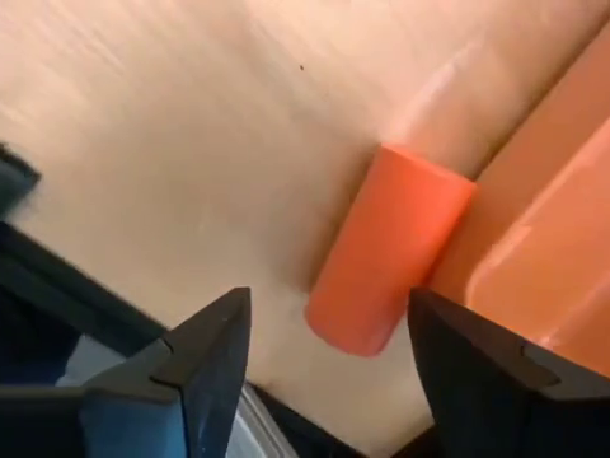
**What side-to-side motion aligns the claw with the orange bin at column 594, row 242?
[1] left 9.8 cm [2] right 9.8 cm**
[2] right 9.8 cm

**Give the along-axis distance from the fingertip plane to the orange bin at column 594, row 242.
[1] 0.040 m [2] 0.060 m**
[1] 0.040 m

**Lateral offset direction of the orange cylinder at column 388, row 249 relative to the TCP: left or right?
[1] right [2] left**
[1] right

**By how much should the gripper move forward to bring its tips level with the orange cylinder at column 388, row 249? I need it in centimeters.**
0.9 cm

